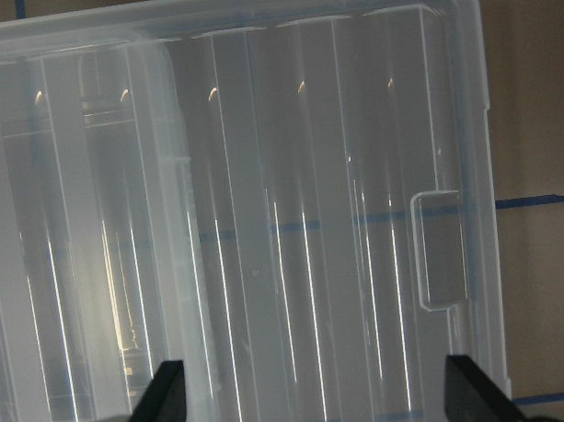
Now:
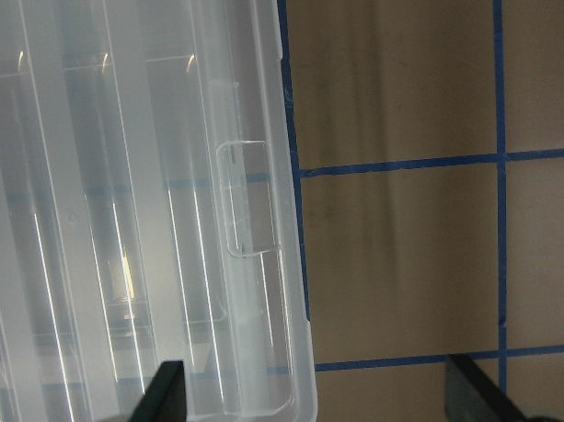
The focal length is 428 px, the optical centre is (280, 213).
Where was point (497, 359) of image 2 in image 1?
hidden
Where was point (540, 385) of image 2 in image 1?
out of view
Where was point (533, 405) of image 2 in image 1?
out of view
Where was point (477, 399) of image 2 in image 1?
on the gripper
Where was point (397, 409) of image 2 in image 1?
out of view
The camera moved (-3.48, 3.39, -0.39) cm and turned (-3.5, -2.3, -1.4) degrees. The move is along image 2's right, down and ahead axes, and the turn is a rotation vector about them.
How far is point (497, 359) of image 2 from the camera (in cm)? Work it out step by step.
Match in image 1: hidden, so can't triangulate
Estimated depth ≈ 52.7 cm
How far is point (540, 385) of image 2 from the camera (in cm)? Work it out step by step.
Match in image 1: out of view, so can't triangulate
Estimated depth ≈ 53.2 cm
